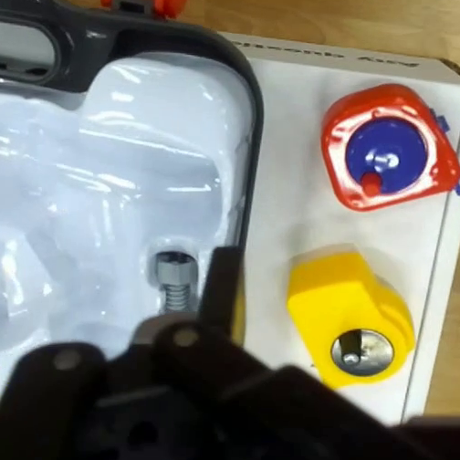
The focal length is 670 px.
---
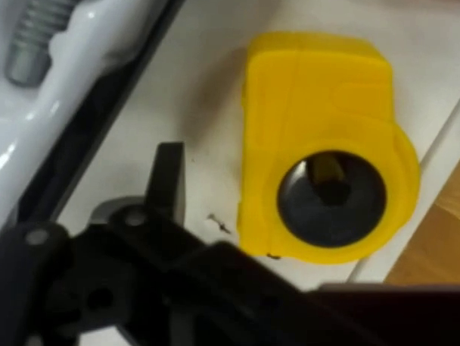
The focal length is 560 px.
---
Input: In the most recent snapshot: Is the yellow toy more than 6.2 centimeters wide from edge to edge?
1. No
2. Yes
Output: 1.
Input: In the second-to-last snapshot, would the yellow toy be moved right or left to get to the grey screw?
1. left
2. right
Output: 1.
